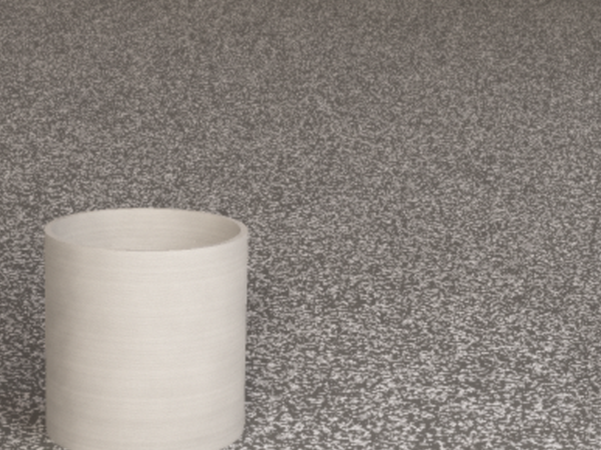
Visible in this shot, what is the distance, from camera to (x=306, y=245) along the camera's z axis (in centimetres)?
106.0

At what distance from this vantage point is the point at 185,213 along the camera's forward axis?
0.72 metres

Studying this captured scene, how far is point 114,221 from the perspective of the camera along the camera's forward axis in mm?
719

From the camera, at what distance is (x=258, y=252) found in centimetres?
103.9

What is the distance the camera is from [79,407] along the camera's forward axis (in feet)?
2.17

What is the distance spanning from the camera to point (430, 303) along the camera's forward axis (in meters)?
0.92

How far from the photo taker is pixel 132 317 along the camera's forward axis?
645 mm

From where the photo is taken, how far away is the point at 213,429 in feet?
2.20

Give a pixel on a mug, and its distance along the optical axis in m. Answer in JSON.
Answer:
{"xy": [145, 332], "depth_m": 0.647}
